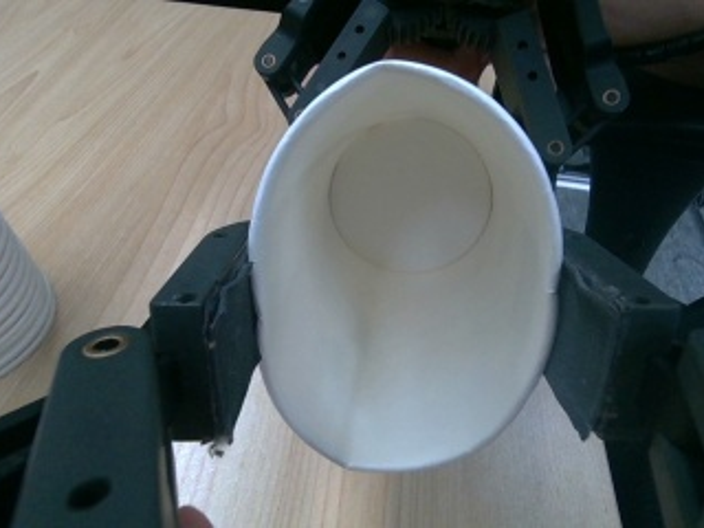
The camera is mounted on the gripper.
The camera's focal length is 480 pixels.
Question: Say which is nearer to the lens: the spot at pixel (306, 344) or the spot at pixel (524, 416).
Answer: the spot at pixel (306, 344)

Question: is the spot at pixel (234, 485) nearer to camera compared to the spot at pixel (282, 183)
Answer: no

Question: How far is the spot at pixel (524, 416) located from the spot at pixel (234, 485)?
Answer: approximately 12.3 cm

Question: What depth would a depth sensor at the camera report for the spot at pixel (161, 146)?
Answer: approximately 31.4 cm

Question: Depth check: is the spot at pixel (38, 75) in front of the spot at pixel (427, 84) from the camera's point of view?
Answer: no

